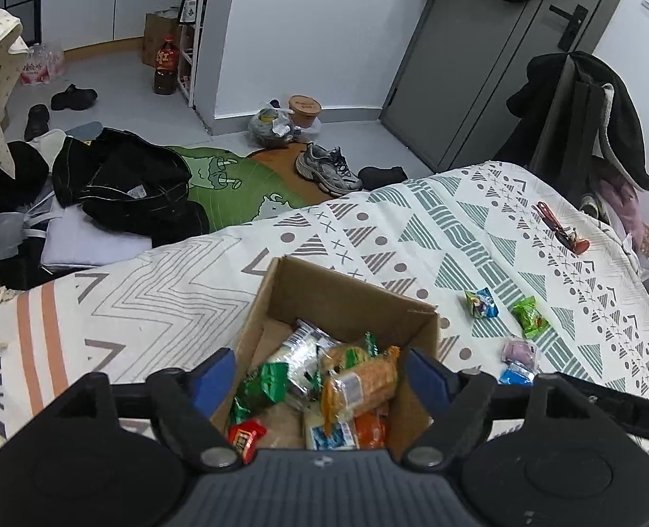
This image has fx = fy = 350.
Given the surface at (247, 58) and the surface at (60, 406), return the one farther from the camera.
=> The surface at (247, 58) is more distant.
Given the surface at (173, 215) and the surface at (63, 292), return the one farther from the camera.
=> The surface at (173, 215) is more distant.
Given the surface at (37, 273) and the surface at (535, 184), return the one farther from the camera.
=> The surface at (535, 184) is more distant.
